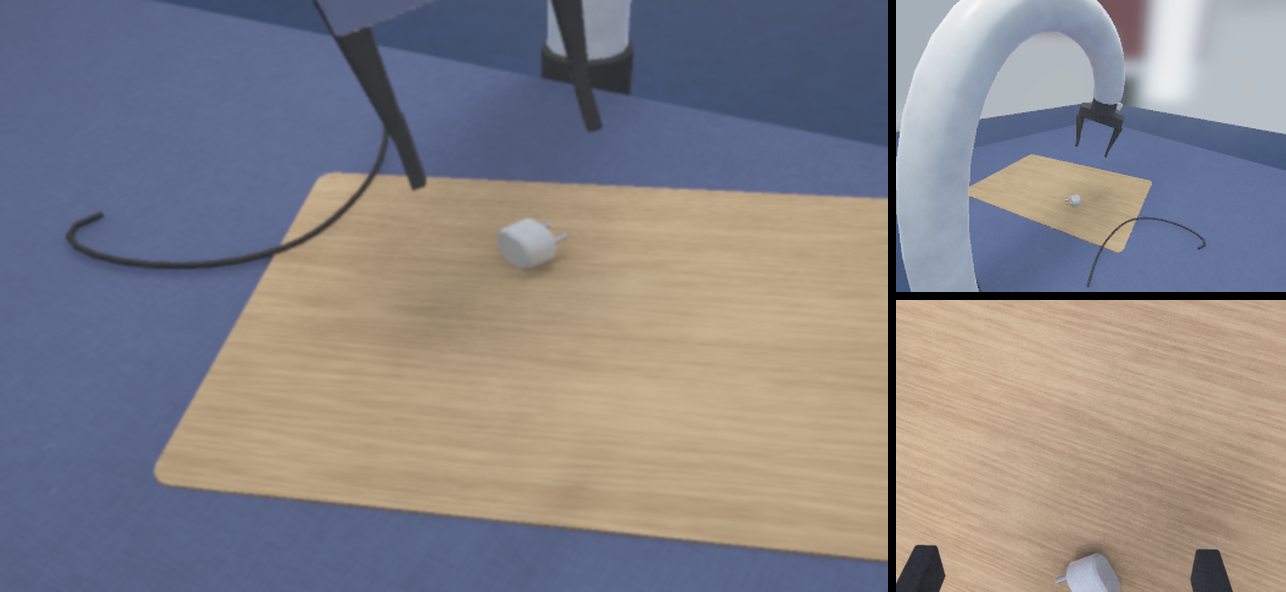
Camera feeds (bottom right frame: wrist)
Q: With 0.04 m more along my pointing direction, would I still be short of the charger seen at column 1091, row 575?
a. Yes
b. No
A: a
